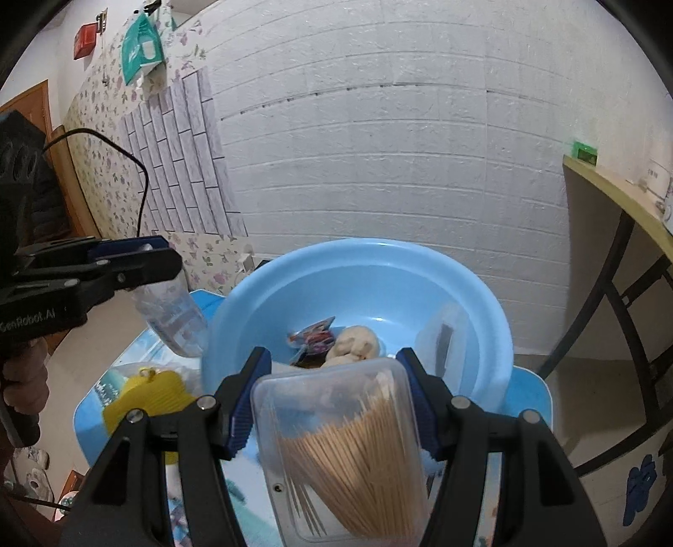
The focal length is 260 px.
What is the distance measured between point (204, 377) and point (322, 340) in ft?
0.444

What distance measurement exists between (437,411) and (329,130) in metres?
0.601

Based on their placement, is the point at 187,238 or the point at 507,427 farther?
the point at 187,238

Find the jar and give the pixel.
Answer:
(172,319)

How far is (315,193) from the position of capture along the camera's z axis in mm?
644

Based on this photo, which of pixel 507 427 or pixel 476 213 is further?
pixel 476 213

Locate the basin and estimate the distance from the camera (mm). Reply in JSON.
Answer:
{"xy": [236, 319], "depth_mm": 230}

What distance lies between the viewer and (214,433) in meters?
0.065

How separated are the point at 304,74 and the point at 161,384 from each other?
0.633 meters

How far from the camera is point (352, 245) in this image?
0.296 metres

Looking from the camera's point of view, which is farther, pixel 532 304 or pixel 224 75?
pixel 532 304

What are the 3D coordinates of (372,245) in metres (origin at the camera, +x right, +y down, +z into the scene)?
(0.045, -0.044, 0.292)

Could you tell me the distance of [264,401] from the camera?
87 millimetres

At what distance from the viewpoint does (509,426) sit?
0.063 metres

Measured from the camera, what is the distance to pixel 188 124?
610mm

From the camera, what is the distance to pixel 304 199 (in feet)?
2.185

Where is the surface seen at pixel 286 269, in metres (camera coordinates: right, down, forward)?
(-0.053, -0.017, 0.285)

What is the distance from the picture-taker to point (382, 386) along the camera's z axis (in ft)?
0.294

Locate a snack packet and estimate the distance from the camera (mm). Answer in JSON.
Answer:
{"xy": [313, 336], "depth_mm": 272}

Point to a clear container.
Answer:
(442,336)

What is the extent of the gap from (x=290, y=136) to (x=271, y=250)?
38.2 cm
